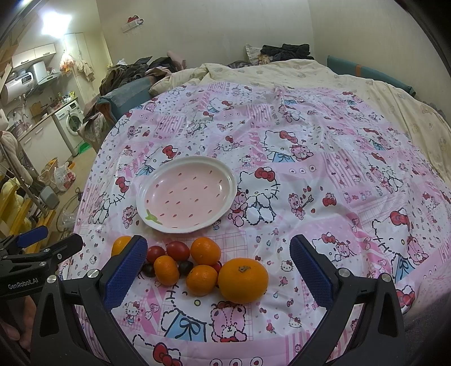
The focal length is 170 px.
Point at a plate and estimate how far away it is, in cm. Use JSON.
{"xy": [188, 192], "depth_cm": 35.5}
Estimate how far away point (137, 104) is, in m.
0.645
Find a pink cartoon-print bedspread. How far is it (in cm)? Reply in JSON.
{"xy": [321, 168], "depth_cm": 31.3}
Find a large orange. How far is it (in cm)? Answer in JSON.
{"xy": [241, 278], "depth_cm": 17.3}
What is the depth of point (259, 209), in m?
0.286
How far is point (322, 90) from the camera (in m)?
0.678
